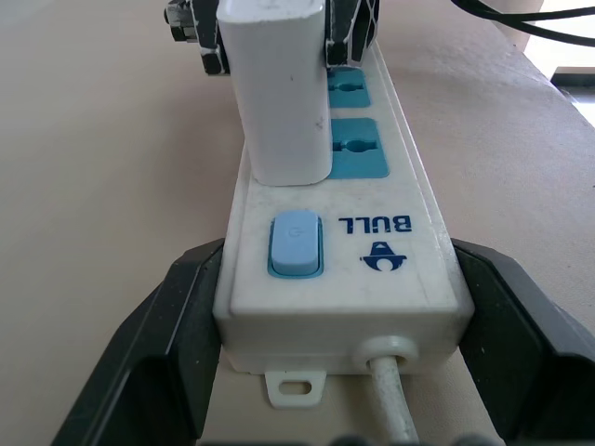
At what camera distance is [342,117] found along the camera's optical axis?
13.1 cm

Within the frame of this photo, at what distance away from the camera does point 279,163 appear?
0.100 metres

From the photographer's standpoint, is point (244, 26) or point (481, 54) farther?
point (481, 54)

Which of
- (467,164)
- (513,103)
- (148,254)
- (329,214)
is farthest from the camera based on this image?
(513,103)

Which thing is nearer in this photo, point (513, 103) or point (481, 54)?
point (513, 103)

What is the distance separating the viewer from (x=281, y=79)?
0.268 feet

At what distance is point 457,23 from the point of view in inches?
10.96

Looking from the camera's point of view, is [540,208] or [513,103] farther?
[513,103]

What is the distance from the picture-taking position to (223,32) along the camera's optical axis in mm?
77

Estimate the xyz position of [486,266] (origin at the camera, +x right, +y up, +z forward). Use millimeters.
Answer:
(40, -9, 77)

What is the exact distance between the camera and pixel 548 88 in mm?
211

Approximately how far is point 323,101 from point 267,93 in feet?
0.049

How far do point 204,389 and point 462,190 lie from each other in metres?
0.125

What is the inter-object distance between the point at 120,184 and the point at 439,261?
127mm

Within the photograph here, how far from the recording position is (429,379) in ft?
0.318

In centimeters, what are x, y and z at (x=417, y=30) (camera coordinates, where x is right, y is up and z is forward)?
(8.8, 14.3, 26.7)

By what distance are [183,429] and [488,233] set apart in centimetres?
11.8

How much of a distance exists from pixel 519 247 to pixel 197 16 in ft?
0.409

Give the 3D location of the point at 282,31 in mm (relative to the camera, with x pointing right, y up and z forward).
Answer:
(-3, 39, 74)

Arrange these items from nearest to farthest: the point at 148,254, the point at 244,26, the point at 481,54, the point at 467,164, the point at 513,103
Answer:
1. the point at 244,26
2. the point at 148,254
3. the point at 467,164
4. the point at 513,103
5. the point at 481,54

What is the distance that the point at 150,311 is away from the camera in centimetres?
6.8

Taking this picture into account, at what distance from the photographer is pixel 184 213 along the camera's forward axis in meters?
0.139

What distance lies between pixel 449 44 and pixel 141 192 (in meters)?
0.227
